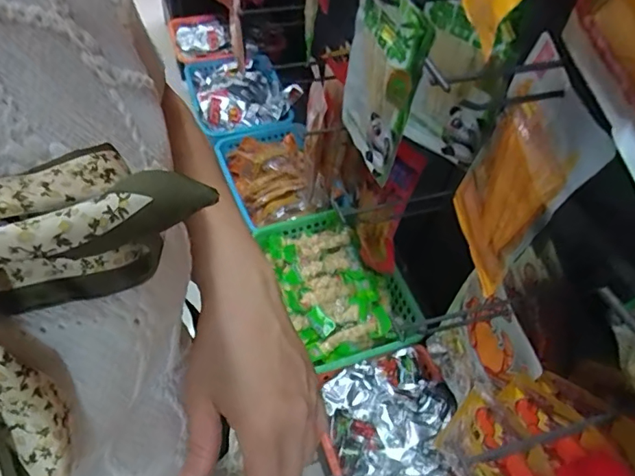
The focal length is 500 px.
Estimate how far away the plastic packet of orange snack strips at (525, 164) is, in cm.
54.9
